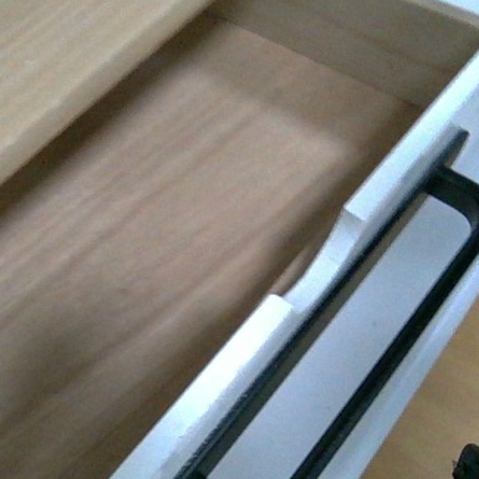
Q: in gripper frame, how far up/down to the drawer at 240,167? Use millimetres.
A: down by 21
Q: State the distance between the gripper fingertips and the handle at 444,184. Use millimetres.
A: 201
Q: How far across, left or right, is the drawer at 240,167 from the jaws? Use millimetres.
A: right by 39
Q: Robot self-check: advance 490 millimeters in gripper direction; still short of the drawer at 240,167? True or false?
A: False.
